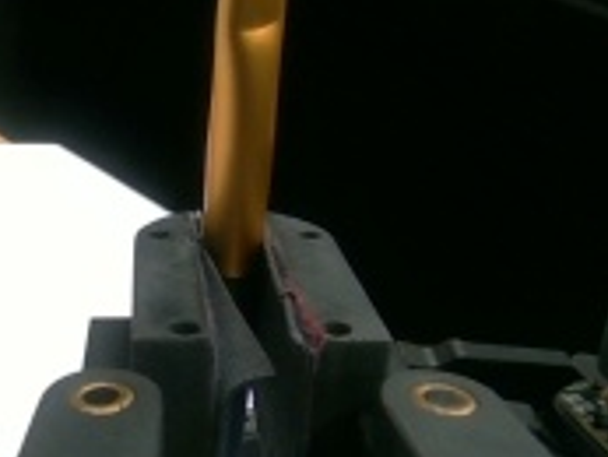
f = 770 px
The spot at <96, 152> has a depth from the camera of 146.6 cm.
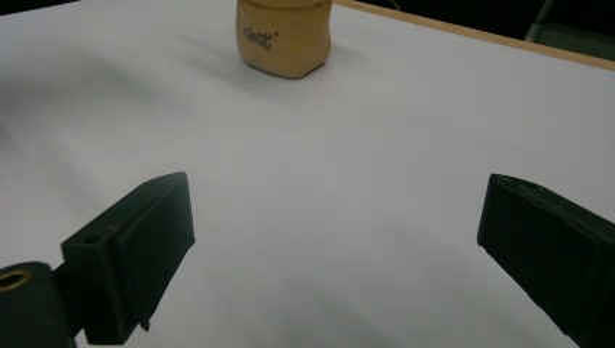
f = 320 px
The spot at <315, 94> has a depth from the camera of 25.7 cm.
